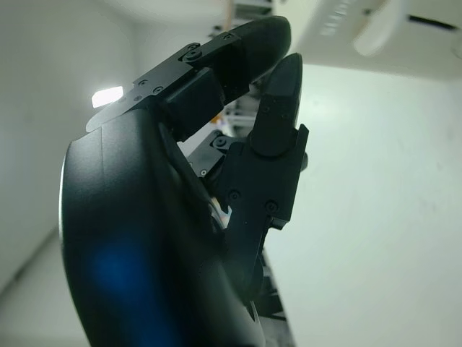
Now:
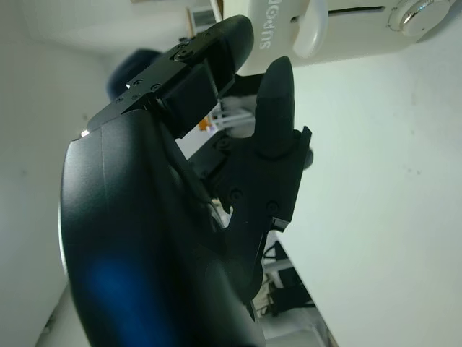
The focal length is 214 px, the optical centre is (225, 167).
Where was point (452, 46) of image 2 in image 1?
out of view
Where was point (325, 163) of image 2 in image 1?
[337, 179]
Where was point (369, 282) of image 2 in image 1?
[350, 307]
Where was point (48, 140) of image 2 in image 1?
[62, 92]
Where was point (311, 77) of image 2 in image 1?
[346, 90]
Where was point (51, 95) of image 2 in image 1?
[76, 49]
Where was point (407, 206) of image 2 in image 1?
[414, 240]
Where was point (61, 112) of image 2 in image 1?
[82, 68]
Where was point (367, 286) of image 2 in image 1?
[347, 311]
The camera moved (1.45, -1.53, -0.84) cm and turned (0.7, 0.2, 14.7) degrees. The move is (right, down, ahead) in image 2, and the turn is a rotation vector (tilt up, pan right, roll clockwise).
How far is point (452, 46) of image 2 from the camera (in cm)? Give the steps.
Same point in image 1: out of view, so can't triangulate
Estimated depth ≈ 15.9 cm
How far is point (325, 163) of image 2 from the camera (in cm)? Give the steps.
Same point in image 1: (337, 179)
Lens distortion: small
Corrected for the turn = (337, 179) rotated by (-0.7, -0.2, -14.7) degrees = (336, 153)
Disparity in x = 336 − 325 = 11 px
Pixels from centre = 336 − 225 = 111 px
Depth = (focal length × move right − pixels from centre × move ahead) / disparity = (214 × 1.45 − 111 × (-0.84)) / 11 = (310.3 − (-93.24)) / 11 = 403.54 / 11 = 36.7 cm
